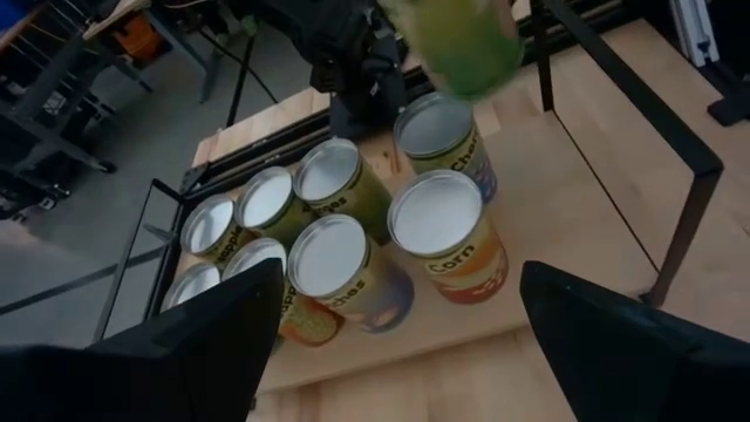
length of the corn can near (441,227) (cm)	11.1
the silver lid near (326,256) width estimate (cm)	6.8
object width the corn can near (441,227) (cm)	5.6
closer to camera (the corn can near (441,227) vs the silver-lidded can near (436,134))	corn can
